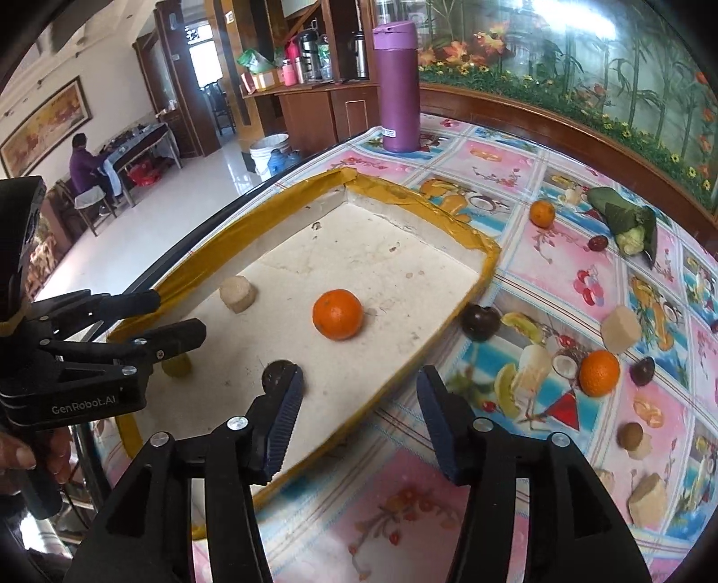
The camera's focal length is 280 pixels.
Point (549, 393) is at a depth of 150 millimetres.
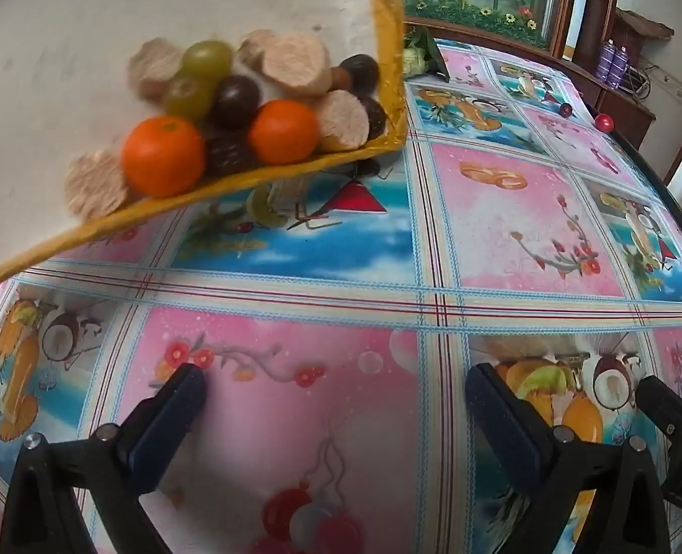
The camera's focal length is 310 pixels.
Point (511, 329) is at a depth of 124 millimetres.
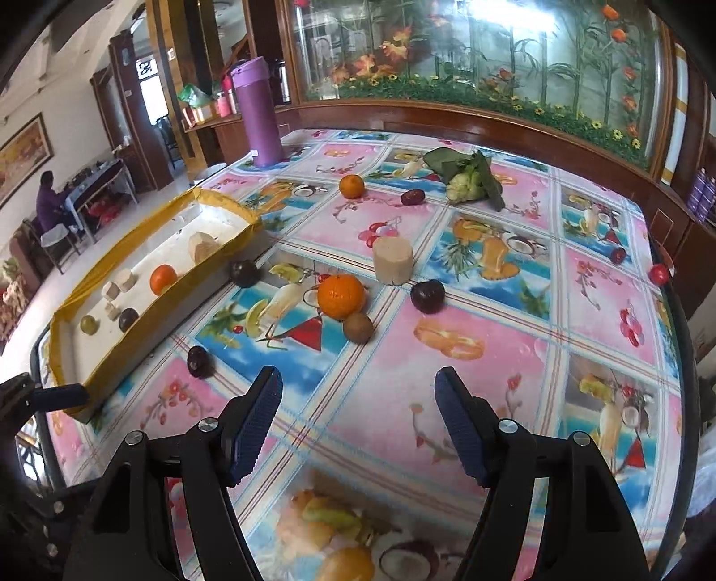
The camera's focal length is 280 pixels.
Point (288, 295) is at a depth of 233 millimetres.
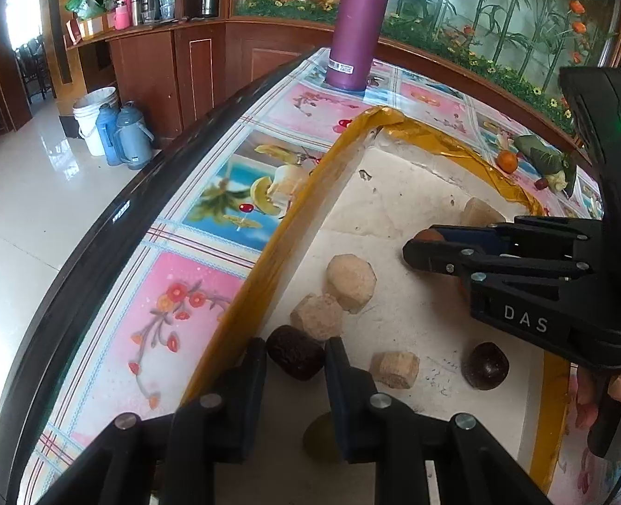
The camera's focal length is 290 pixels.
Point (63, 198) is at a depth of 1111 millimetres.
